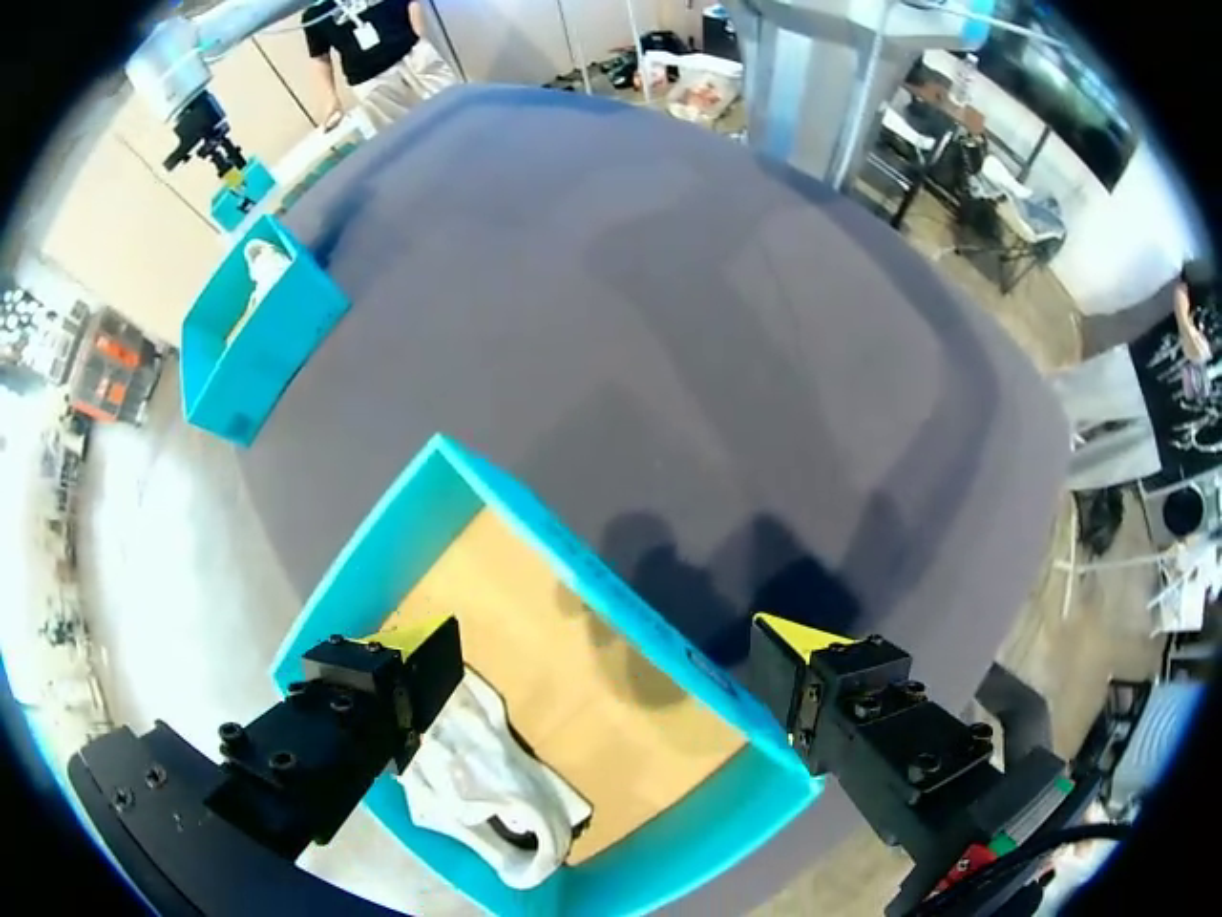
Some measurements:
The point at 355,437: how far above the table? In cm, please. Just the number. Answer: 0.0
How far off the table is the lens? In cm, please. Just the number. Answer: 37.8
